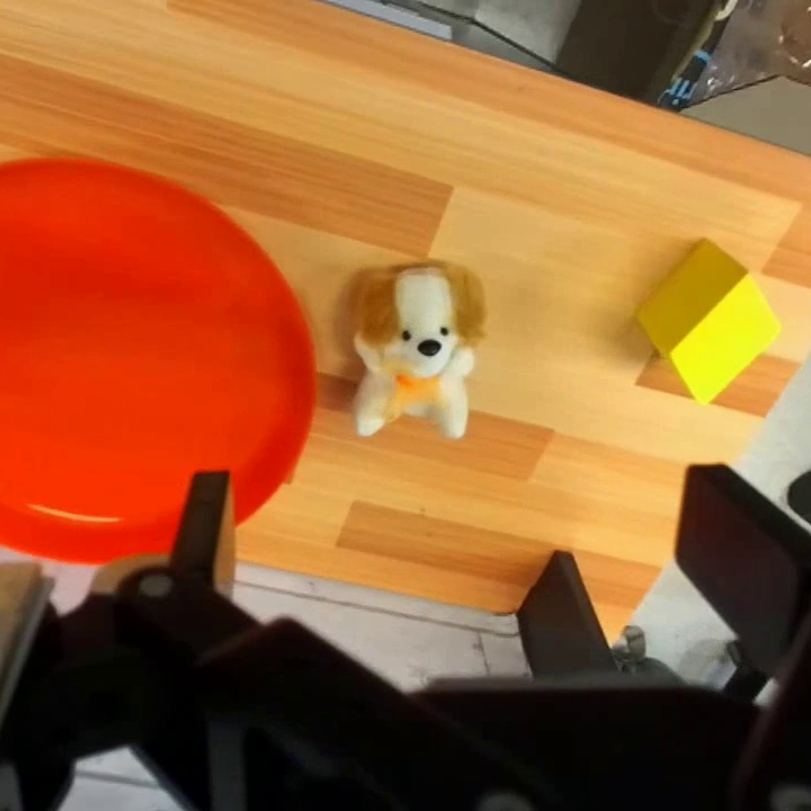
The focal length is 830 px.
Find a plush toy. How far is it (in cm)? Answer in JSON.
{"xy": [421, 356], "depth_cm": 32.2}
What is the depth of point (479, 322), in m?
0.331
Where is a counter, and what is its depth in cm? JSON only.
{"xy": [558, 269], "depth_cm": 32.8}
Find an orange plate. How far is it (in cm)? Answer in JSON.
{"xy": [83, 350], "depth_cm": 33.9}
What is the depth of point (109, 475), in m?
0.367
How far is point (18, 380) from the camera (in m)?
0.345
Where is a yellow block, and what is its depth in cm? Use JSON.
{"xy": [710, 321], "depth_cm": 29.6}
